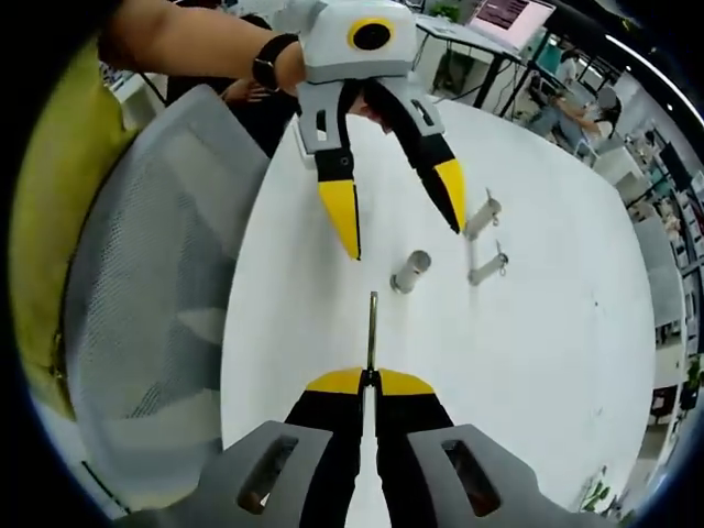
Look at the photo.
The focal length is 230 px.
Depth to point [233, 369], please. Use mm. ~197 mm.
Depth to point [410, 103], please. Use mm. ~131 mm.
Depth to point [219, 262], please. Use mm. ~254 mm.
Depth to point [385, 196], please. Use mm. ~290 mm.
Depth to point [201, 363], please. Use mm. ~207 mm.
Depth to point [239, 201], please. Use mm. ~276 mm.
